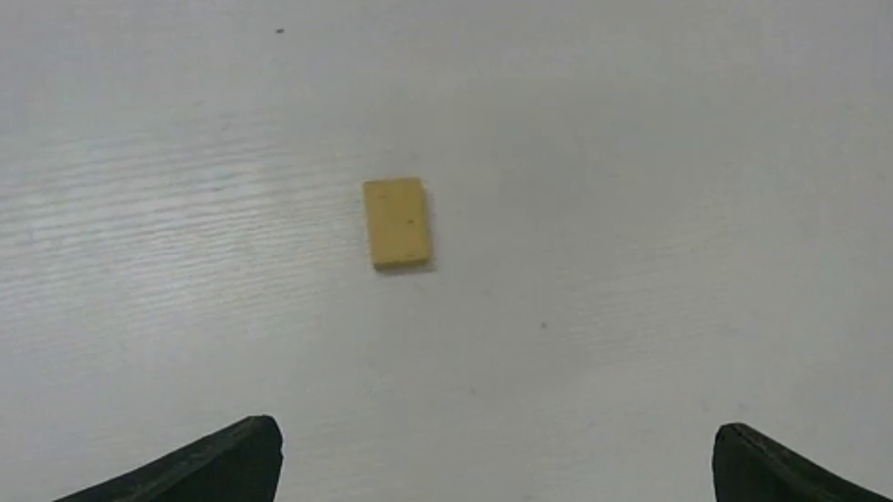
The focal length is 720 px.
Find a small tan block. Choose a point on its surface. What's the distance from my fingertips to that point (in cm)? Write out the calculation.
Where the fingertips would meet: pixel (492, 433), depth ≈ 14.9 cm
Small tan block: pixel (393, 202), depth ≈ 27.3 cm
Forward = object depth - fingertip depth = 27.3 - 14.9 = 12.4 cm
Right of the fingertips ≈ -4.2 cm
Down from the fingertips ≈ -7.4 cm
Distance = √(forward² + right² + down²) = √(12.4² + (-4.2)² + (-7.4)²) = 15.0 cm
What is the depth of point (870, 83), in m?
0.33
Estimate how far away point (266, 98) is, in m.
0.28
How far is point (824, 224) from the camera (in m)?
0.32
